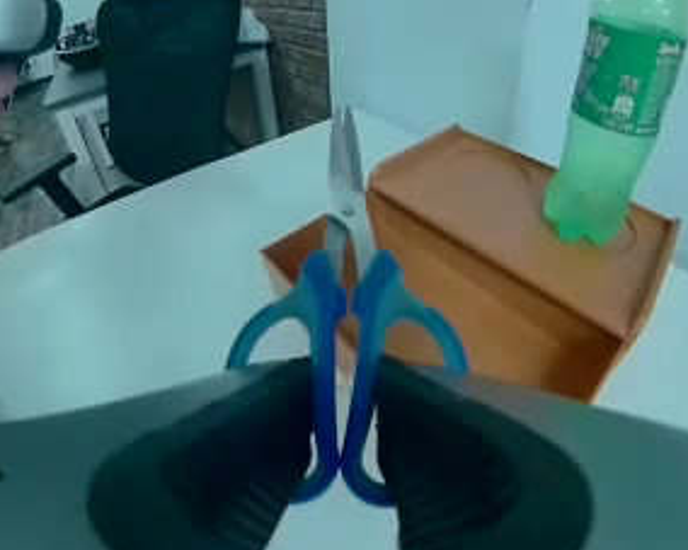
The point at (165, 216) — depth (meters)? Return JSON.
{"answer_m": 0.413}

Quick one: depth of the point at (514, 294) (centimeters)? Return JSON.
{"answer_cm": 27.0}

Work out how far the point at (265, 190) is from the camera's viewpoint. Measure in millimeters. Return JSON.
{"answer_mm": 441}

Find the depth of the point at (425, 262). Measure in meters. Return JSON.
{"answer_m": 0.328}

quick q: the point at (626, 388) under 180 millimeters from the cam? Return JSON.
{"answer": false}

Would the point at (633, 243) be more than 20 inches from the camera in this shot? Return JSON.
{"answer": false}

